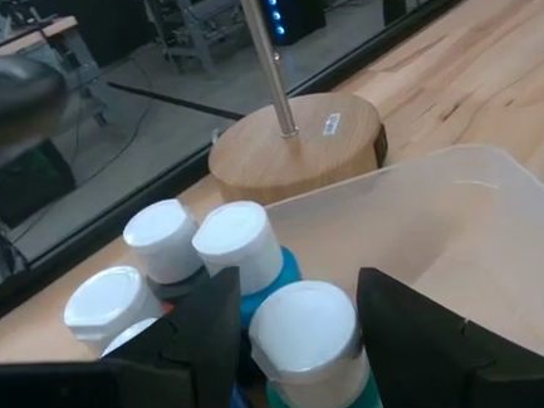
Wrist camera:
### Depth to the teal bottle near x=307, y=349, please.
9.3 centimeters

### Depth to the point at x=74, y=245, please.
33.4 centimeters

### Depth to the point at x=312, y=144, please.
30.6 centimeters

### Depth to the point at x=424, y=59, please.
44.4 centimeters

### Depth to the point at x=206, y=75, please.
364.6 centimeters

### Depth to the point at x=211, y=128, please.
268.9 centimeters

